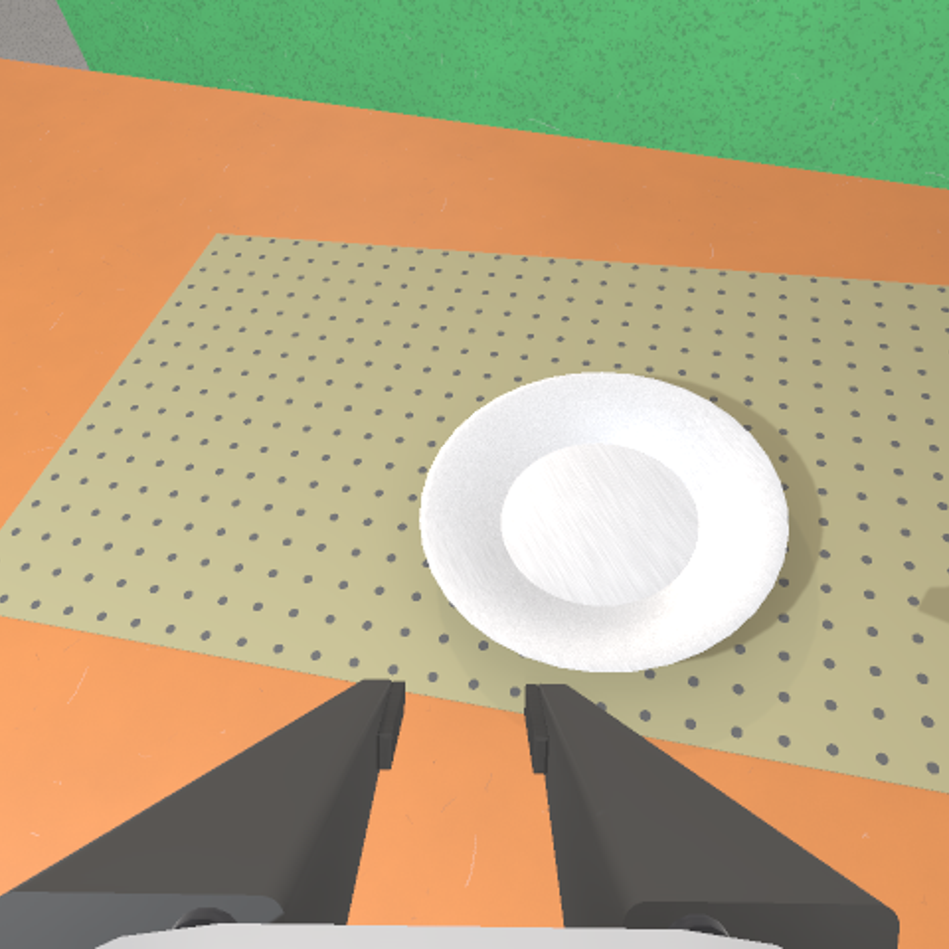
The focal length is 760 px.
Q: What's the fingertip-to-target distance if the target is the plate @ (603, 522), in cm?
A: The plate @ (603, 522) is 18.7 cm away.
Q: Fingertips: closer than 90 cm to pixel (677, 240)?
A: Yes
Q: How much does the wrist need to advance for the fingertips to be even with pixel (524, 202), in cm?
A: Something like 35.3 cm.
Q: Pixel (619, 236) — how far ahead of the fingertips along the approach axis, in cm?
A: Pixel (619, 236) is 32.0 cm ahead.
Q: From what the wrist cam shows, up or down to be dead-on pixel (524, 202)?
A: Up, in the camera frame.
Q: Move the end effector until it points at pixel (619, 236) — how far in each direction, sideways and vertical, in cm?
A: Correction is 8.6 cm right and 14.8 cm up.
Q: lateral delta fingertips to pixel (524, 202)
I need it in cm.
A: Close to 3.2 cm right.
